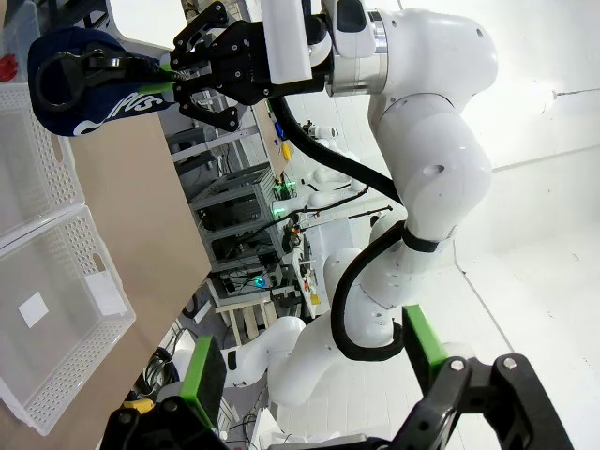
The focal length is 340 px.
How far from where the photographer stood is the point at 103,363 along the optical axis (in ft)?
1.64

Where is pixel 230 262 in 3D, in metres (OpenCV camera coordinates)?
(-0.564, 0.252, 2.666)

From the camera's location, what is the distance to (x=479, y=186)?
280mm

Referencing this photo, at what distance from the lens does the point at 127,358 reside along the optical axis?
56.6 cm

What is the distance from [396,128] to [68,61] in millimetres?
284

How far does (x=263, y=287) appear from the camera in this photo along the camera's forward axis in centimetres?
278.7

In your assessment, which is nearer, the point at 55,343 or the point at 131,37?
the point at 55,343

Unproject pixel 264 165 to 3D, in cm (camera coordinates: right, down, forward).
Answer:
(-29.5, -52.9, 273.5)

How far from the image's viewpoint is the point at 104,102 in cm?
21.8

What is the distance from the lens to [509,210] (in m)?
4.13

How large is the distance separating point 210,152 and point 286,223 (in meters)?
0.80

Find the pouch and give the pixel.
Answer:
(85,84)

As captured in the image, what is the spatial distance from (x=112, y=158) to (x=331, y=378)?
10.639 ft

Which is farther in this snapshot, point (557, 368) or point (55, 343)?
point (557, 368)

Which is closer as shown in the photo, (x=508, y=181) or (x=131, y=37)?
(x=131, y=37)

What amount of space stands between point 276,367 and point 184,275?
0.34 metres

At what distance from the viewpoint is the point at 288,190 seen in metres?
2.85

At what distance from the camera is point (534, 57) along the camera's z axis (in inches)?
127.26
